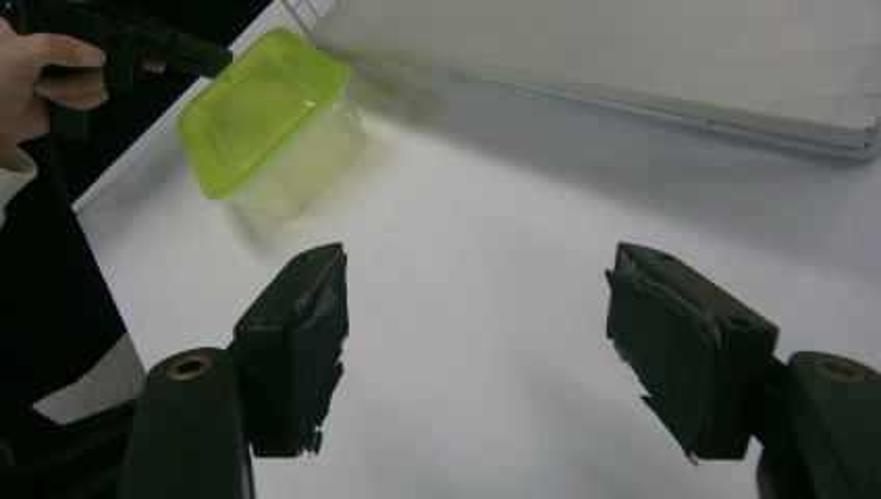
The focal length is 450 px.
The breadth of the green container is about 11.5 cm.
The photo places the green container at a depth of 28.2 cm.
